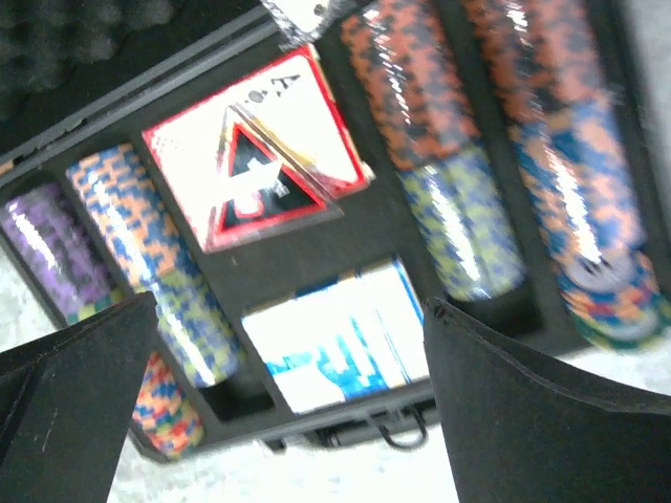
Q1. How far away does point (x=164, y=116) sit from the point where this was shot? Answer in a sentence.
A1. The depth of point (x=164, y=116) is 21.6 centimeters.

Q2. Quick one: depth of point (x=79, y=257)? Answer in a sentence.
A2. Point (x=79, y=257) has a depth from the camera of 23.8 centimeters.

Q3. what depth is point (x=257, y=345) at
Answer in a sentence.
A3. The distance from the camera to point (x=257, y=345) is 24.5 centimeters.

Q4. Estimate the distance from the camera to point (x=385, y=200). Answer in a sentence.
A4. The image puts point (x=385, y=200) at a depth of 22.0 centimeters.

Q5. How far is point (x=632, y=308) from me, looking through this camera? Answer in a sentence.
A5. The camera is separated from point (x=632, y=308) by 21.8 centimeters.

